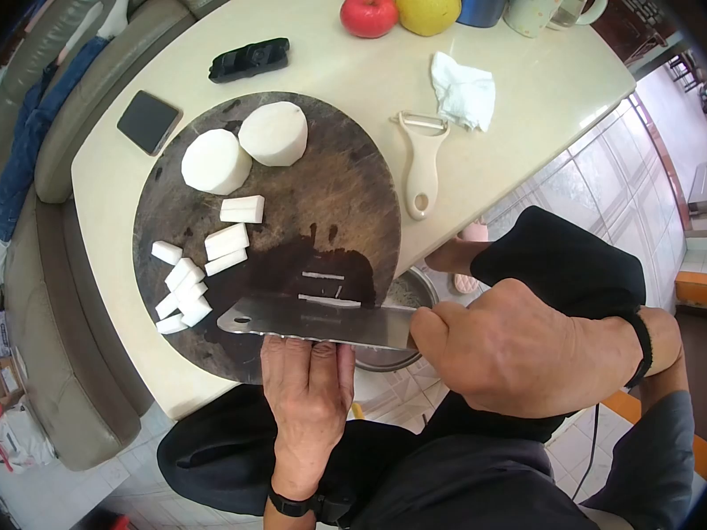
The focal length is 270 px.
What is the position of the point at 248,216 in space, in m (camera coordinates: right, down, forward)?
(-0.094, -0.045, 0.230)

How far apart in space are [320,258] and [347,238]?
0.099 feet

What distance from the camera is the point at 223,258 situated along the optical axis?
0.23 metres

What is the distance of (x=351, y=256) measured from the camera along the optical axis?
0.24 metres

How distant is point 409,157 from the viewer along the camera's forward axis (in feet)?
0.91

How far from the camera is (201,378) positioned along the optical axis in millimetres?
288

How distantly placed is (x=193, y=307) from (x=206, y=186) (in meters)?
0.12

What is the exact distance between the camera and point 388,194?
23.5 centimetres

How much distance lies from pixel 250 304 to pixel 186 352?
0.344 feet

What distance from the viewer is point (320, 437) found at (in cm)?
19.6

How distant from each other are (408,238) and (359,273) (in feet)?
0.23

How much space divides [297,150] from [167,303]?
8.10 inches

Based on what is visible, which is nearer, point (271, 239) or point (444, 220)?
point (271, 239)

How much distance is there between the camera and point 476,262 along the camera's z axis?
43.9cm

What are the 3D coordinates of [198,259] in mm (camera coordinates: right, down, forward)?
(-162, -7, 252)

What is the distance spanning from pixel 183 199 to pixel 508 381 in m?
0.33

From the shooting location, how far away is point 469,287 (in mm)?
719

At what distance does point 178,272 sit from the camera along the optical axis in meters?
0.24

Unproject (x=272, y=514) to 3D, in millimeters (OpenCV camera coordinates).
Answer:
(-94, 292, 207)

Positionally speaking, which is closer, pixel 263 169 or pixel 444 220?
pixel 263 169
